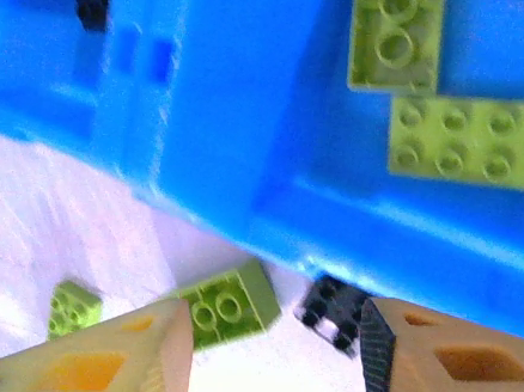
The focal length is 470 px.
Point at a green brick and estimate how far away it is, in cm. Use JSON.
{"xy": [233, 306], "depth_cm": 22.7}
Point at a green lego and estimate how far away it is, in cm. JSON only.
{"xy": [505, 145], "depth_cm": 16.9}
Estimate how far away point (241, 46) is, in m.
0.130
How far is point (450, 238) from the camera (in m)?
0.185
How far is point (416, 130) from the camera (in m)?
0.182
